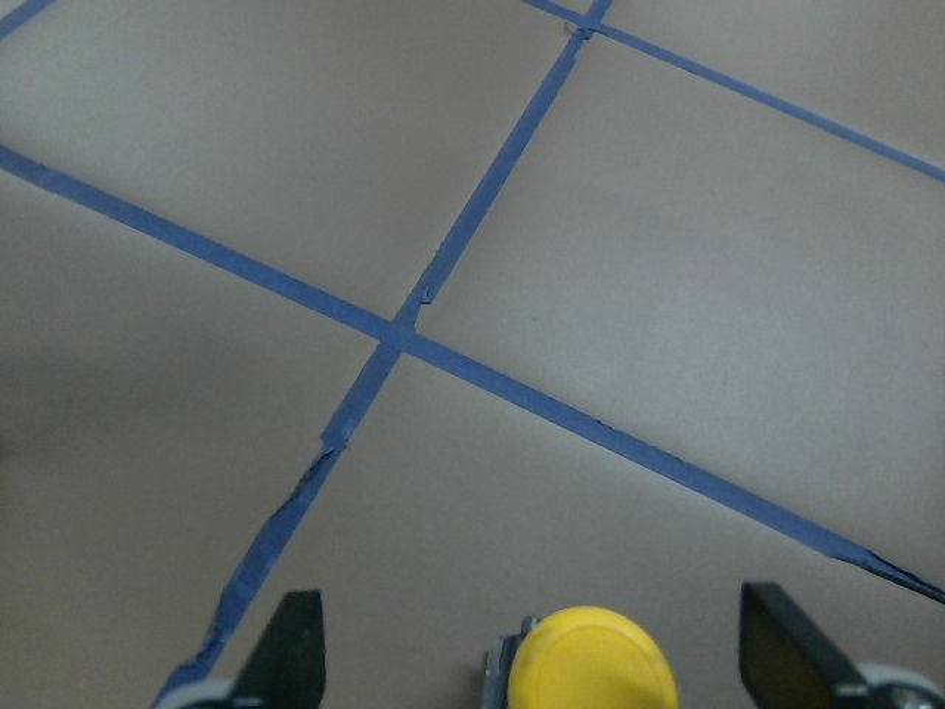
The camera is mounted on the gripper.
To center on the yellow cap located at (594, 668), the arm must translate right.
